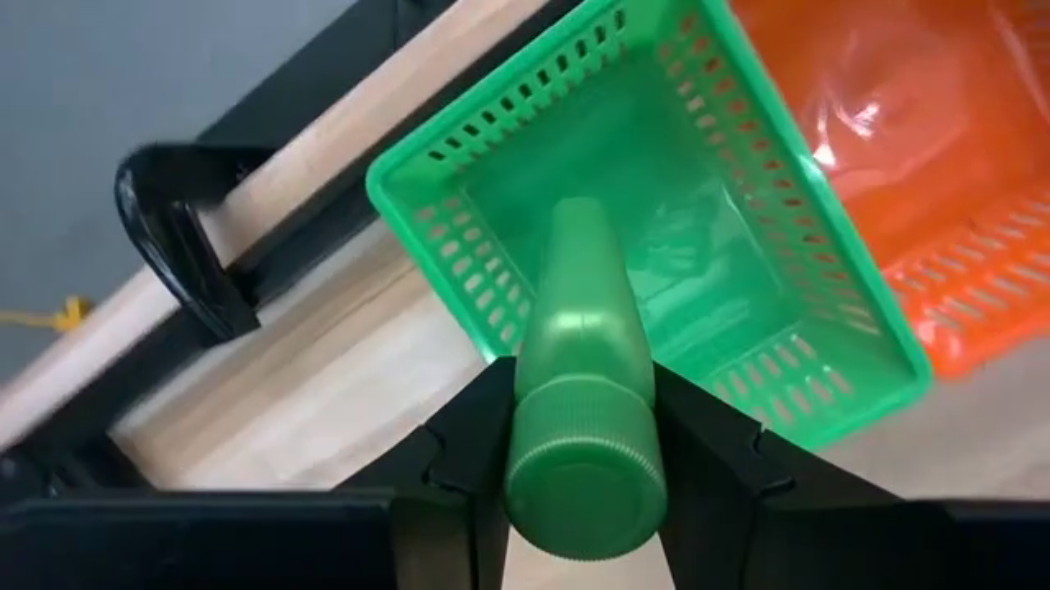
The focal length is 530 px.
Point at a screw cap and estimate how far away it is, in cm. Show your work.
Position in the image: (586, 467)
Opposite edges: (585, 379), (585, 559)
Apparent size = 559 - 379 = 180 px
True size: about 2.5 cm
Distance from the camera = focal length * true size / apparent size = 530 * 2.5 / 180 = 7.4 cm
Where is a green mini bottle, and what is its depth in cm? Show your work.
Position in the image: (584, 328)
Opposite edges: (515, 378), (653, 378)
Apparent size = 653 - 515 = 138 px
True size: about 2.3 cm
Distance from the camera = focal length * true size / apparent size = 530 * 2.3 / 138 = 8.8 cm
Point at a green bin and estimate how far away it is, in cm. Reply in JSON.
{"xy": [658, 246], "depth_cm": 21.2}
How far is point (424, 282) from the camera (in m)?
0.226
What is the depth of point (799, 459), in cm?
6.5
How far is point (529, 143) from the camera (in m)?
0.205
